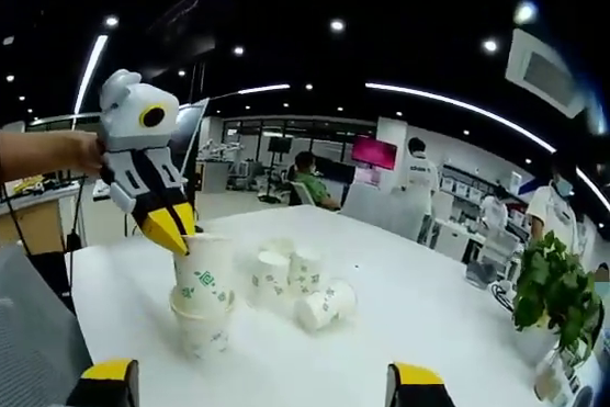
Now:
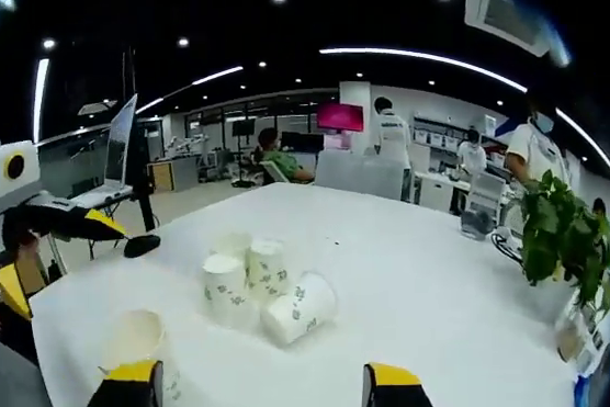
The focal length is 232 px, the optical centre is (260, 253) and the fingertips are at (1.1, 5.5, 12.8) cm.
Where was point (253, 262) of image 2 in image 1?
[295, 264]
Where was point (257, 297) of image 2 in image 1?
[292, 292]
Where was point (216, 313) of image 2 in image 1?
[259, 296]
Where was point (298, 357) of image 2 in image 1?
[323, 342]
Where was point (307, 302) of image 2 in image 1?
[334, 299]
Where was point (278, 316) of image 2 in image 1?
[312, 305]
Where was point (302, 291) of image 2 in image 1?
[332, 290]
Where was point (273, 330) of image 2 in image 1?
[305, 317]
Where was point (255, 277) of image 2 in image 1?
[293, 275]
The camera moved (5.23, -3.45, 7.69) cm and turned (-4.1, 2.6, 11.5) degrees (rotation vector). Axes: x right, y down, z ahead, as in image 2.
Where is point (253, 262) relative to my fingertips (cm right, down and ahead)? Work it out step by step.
Match in image 1: (295, 264)
Lens distortion: small
Corrected for the turn = (295, 264) rotated by (4.1, -2.6, -11.5) degrees = (284, 241)
Parallax in x = 284 - 253 = 31 px
Pixels from centre = 284 - 260 = 24 px
Depth = (focal length * move right - pixels from centre * move ahead) / parallax = (232 * 5.23 - 24 * 7.69) / 31 = (1213.36 - 184.56) / 31 = 1028.8 / 31 = 33.2 cm
Right of the camera = (x - centre x) * depth / focal length = (253 - 260) * 33.2 / 232 = -1.0 cm
Down from the camera = (y - centre y) * depth / focal length = (262 - 253) * 33.2 / 232 = 1.3 cm
From the fingertips = (right, down, depth) - fingertips = (-1.0, 1.3, 33.2) - (1.1, 5.5, 12.8) = (-2.1, -4.2, 20.4) cm
If I closed now, would that point be between the fingertips? no
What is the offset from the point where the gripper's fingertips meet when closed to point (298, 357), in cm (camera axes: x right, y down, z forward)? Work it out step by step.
Match in image 1: (323, 342)
Lens distortion: small
Corrected for the turn = (323, 342) rotated by (4.1, -2.6, -11.5) degrees = (325, 310)
Parallax in y = 310 - 357 = -47 px
Pixels from centre = 310 - 253 = 57 px
Depth = (focal length * move down - pixels from centre * move ahead) / parallax = (232 * (-3.45) - 57 * 7.69) / (-47) = (-800.4 - 438.33) / (-47) = -1238.73 / (-47) = 26.4 cm
Right of the camera: about 4.7 cm
Down from the camera: about 12.8 cm
From the fingertips = (right, down, depth) - fingertips = (4.7, 12.8, 26.4) - (1.1, 5.5, 12.8) = (3.6, 7.3, 13.6) cm
If I closed now, would that point be between the fingertips? no
